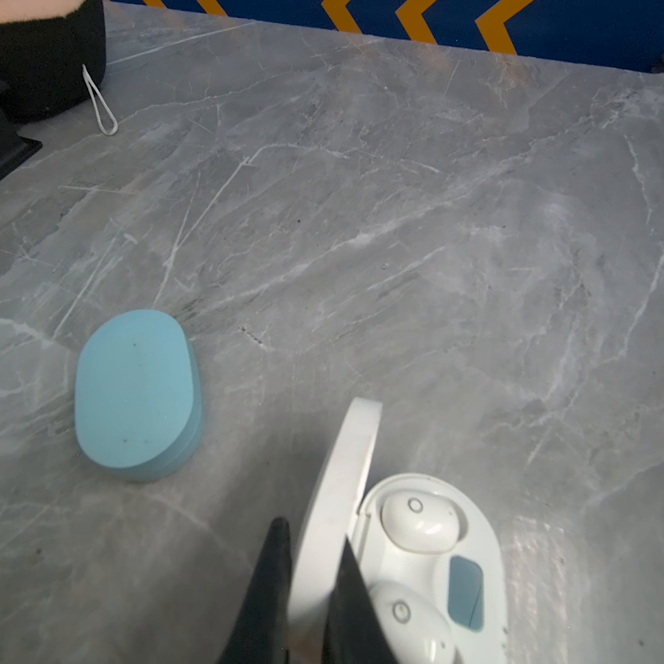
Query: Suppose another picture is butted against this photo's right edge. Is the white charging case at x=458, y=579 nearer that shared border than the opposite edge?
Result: Yes.
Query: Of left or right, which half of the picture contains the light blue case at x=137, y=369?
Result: Left.
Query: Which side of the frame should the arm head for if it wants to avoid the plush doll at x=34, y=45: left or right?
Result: Right.
